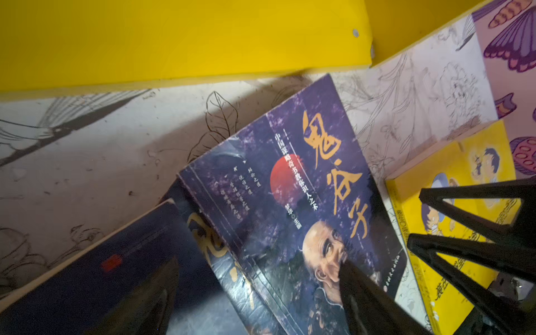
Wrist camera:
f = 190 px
### If you removed whichever of the dark book located at (281, 187) or the yellow book located at (451, 163) is further right in the image, which would remain?
the dark book

### Suppose the yellow book located at (451, 163) is pushed on its left side, camera view. Does it slide toward the dark book located at (281, 187)?
no

### Suppose a person claims the dark book located at (281, 187) is closer to the lens than the yellow book located at (451, 163). Is that person right or wrong?
right

### Sorting objects by depth in ascending order, with depth measured from the camera, which comes last, the yellow book located at (451, 163) or the dark book located at (281, 187)?
the yellow book

